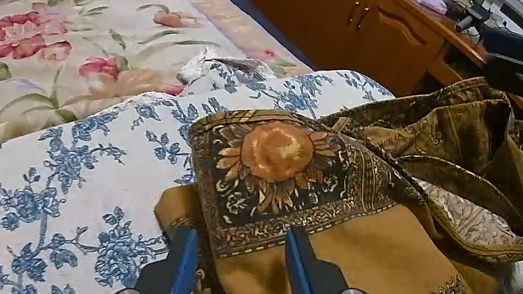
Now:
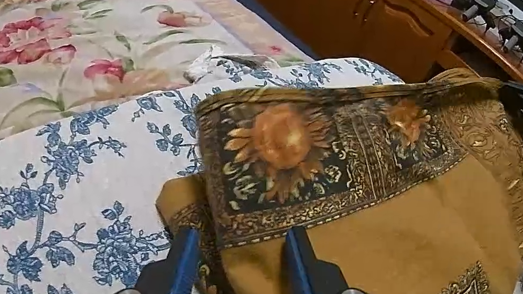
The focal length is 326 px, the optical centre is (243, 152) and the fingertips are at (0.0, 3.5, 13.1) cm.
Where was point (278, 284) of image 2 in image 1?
[268, 290]
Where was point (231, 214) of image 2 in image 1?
[224, 227]
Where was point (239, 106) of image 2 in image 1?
[230, 126]
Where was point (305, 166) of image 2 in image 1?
[303, 176]
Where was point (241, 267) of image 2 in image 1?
[234, 274]
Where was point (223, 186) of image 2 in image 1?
[216, 202]
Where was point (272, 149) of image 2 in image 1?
[262, 164]
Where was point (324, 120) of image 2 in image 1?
[322, 132]
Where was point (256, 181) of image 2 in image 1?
[246, 196]
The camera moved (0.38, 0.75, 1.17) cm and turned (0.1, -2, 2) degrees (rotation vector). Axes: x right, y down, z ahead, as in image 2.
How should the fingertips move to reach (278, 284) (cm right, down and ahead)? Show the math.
In image 1: (268, 290)
Lens distortion: small
Without the rotation = (268, 290) rotated by (-0.1, 2, -2) degrees = (284, 290)
Disparity in x = 284 - 278 = 6 px, too small to triangulate
Depth by eye ~ 12.1 cm
Right of the camera ~ 1.4 cm
Down from the camera ~ 5.2 cm
Offset = (right, down, depth) - fingertips = (1.4, 5.2, 12.1) - (0.0, 3.5, 13.1) = (1.4, 1.7, -1.0) cm
Is that point where the fingertips would close? maybe
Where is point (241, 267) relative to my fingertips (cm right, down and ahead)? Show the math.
In image 1: (234, 274)
Lens distortion: small
Without the rotation = (234, 274) rotated by (-0.1, 2, -2) degrees = (250, 275)
Disparity in x = 250 - 241 = 9 px, too small to triangulate
Depth by eye ~ 12.6 cm
Right of the camera ~ -0.1 cm
Down from the camera ~ 4.7 cm
Offset = (right, down, depth) - fingertips = (-0.1, 4.7, 12.6) - (0.0, 3.5, 13.1) = (-0.1, 1.2, -0.5) cm
Is that point where the fingertips would close? maybe
